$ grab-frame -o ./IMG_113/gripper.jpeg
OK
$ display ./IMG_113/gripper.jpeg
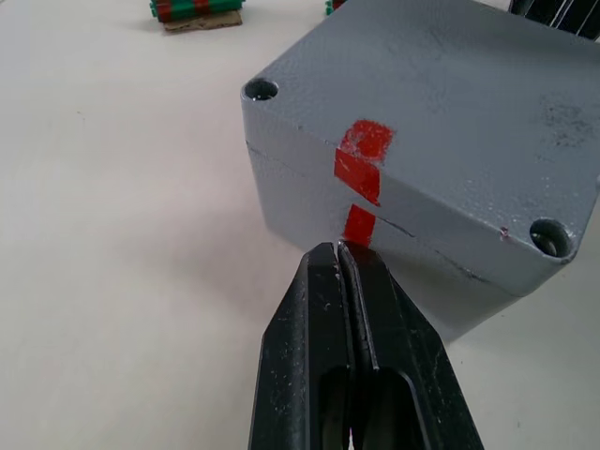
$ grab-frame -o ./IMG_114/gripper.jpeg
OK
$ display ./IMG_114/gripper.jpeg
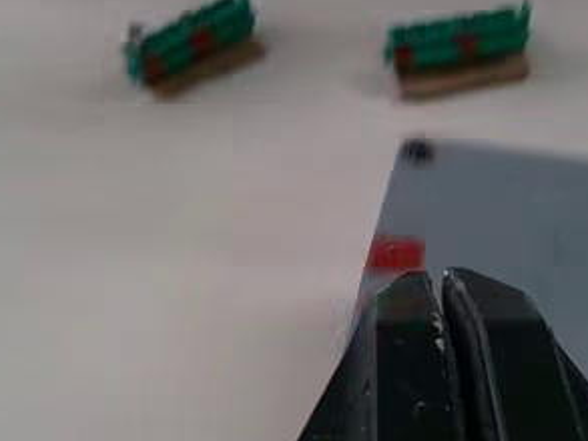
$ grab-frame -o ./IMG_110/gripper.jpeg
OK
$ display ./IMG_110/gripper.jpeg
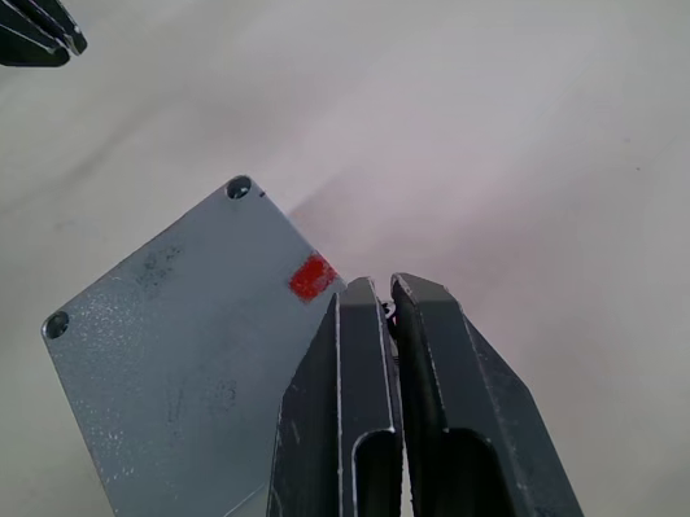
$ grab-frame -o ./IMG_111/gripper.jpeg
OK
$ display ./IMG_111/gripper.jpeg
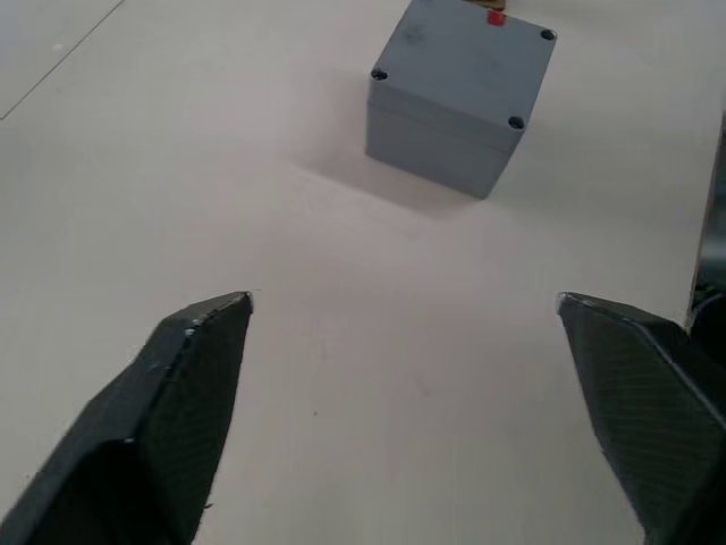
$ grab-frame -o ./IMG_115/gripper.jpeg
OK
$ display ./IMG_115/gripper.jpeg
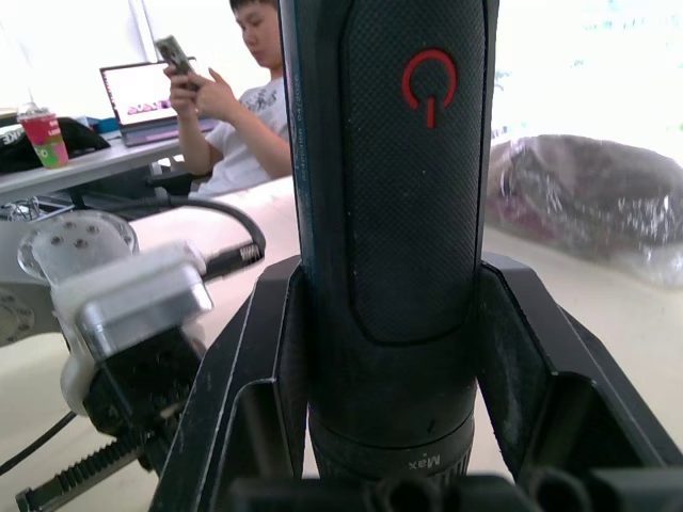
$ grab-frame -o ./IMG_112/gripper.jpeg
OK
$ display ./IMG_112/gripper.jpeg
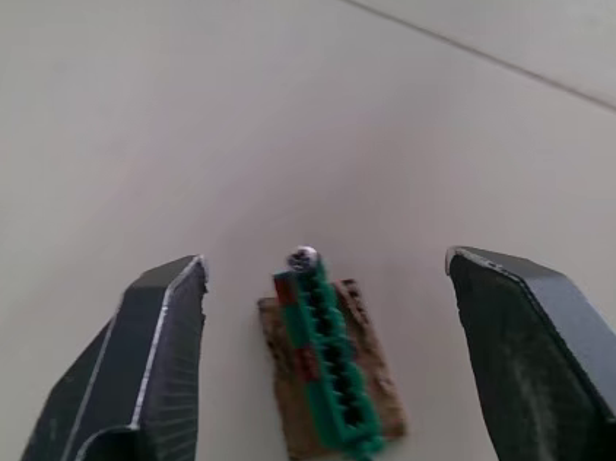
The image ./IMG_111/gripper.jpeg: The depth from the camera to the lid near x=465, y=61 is 8.4 inches.
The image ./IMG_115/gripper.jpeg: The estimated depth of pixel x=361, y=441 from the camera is 3.3 inches.
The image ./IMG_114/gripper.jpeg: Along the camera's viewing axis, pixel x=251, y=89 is 10.5 inches out.
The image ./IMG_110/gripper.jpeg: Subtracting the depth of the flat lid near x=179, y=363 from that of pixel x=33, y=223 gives 4.6 inches.
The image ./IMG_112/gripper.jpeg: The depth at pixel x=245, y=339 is 5.3 inches.
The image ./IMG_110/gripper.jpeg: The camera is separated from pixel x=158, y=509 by 4.2 inches.
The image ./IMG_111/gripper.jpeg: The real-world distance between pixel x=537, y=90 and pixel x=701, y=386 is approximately 7.4 inches.
